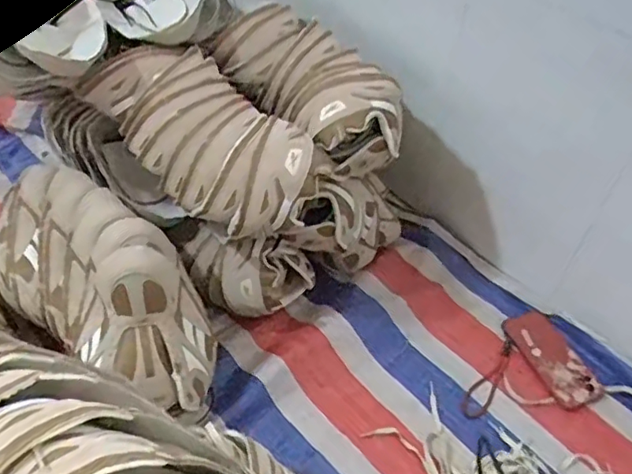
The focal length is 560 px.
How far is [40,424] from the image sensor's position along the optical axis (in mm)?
382

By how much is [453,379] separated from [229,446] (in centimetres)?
36.8

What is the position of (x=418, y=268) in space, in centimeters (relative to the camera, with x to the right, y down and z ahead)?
(17.6, 5.3, 96.0)

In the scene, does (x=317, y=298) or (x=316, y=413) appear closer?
(x=316, y=413)

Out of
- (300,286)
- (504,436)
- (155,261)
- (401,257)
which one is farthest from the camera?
(401,257)

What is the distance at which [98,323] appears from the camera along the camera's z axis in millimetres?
695

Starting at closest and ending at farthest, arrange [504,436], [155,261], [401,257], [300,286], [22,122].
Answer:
[155,261] < [504,436] < [300,286] < [401,257] < [22,122]

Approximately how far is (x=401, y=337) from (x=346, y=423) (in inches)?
6.43

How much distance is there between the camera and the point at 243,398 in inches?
30.70

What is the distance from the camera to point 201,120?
730 mm

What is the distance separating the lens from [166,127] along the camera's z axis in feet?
2.383

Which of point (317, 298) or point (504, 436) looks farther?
point (317, 298)

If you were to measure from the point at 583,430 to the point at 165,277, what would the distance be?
59.8 centimetres

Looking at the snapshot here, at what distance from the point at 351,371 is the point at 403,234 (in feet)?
0.917

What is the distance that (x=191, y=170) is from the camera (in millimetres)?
706

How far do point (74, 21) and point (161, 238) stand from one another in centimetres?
36.2

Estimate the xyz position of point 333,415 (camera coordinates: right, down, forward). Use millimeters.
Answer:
(25, 247, 777)

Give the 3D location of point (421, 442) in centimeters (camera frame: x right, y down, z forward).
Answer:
(14.0, 27.5, 74.9)

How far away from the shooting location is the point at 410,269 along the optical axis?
0.950m

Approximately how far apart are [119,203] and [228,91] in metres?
0.213

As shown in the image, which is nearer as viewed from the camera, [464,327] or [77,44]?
[77,44]

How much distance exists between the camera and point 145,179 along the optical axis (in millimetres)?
869

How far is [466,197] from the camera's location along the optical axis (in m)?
1.035
